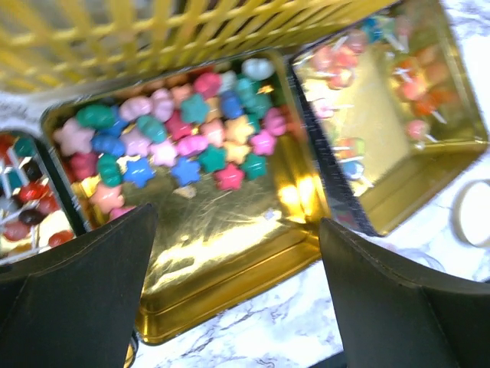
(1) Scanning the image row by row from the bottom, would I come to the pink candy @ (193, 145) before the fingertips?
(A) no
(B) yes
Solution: (A)
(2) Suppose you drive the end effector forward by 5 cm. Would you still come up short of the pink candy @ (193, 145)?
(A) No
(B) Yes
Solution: (B)
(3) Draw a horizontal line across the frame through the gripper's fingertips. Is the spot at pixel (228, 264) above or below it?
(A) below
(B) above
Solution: (A)
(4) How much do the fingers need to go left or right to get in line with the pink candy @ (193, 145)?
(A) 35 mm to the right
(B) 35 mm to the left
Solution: (B)
